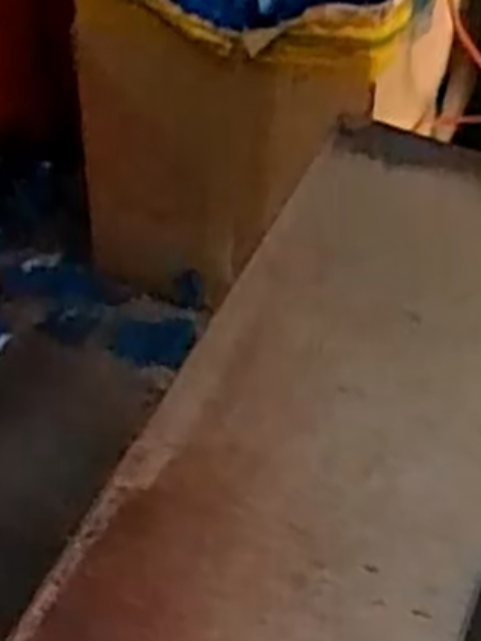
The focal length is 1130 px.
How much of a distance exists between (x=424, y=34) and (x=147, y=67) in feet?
1.07

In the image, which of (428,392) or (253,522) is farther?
(428,392)

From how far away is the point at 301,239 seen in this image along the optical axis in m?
0.75

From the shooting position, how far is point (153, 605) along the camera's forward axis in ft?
1.88

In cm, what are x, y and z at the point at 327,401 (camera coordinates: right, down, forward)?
(5.2, 4.8, 66.9)

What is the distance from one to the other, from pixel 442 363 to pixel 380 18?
2.265 feet

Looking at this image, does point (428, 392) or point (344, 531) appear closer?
point (344, 531)

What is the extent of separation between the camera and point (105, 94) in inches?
57.47

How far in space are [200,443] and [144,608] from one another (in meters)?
0.10

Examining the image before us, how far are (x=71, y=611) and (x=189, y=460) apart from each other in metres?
0.11

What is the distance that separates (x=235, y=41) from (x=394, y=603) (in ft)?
2.90

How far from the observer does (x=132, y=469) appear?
2.045ft

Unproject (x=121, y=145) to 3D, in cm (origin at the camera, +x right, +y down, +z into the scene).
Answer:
(-15.4, -22.3, 151.7)

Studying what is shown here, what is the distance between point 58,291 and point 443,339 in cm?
109.3

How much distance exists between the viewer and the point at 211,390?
0.66m

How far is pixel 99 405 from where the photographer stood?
1.62 meters

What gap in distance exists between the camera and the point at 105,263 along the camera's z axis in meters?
1.68

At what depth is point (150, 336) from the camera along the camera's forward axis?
1652mm

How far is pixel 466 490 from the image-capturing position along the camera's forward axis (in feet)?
2.08

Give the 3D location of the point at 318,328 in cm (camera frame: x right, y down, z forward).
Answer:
(4.8, 0.6, 70.6)
